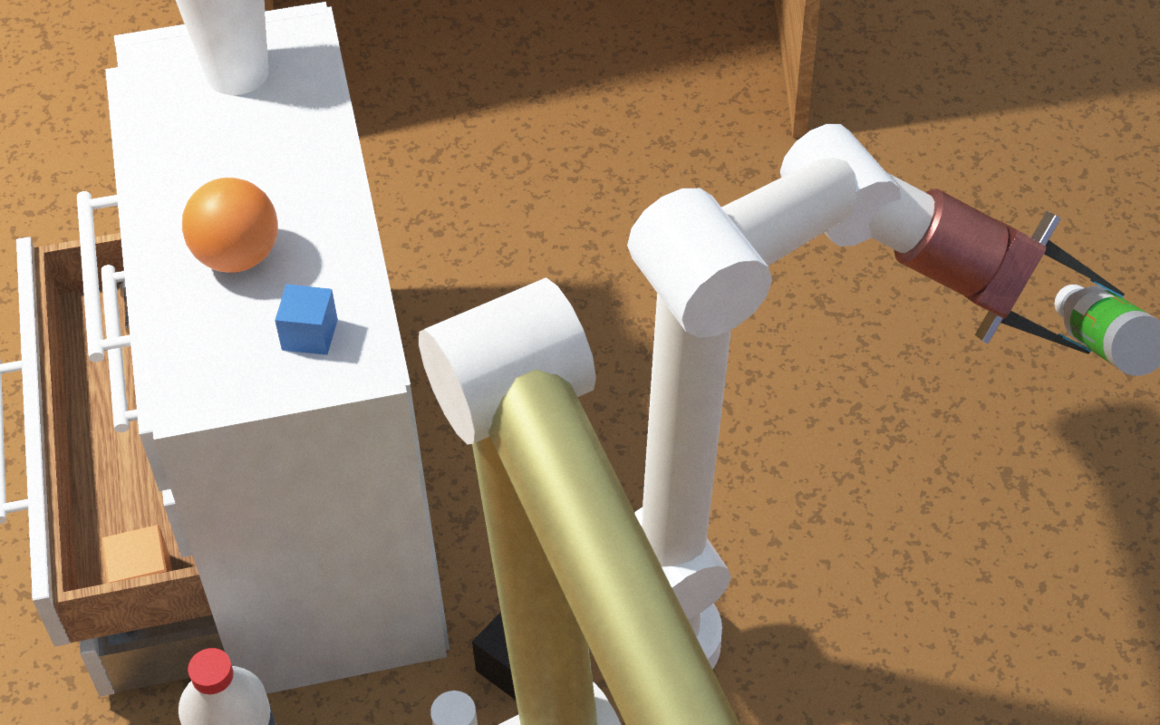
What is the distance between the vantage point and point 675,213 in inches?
45.93

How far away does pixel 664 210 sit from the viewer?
3.840ft

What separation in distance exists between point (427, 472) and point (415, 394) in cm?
8.8

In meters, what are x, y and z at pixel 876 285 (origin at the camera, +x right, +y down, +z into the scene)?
(0.281, -0.073, 1.781)

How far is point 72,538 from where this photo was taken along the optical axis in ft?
4.886

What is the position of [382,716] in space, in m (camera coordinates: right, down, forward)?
(-0.158, 0.284, 1.507)

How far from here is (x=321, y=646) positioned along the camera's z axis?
1485 millimetres

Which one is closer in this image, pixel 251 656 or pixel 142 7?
pixel 251 656

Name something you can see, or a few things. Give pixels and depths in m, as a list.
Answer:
- cube (306,319): 1.263 m

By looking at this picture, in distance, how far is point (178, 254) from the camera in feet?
4.418

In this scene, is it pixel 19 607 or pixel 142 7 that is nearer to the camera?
pixel 19 607

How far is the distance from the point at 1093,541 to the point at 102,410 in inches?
33.25

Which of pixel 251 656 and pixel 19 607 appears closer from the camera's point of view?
pixel 251 656

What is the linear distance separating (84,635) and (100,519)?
109mm

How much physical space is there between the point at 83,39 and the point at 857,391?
0.928m

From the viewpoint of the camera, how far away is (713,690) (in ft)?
3.124

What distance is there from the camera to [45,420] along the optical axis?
1505 millimetres

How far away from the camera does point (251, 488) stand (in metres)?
1.307
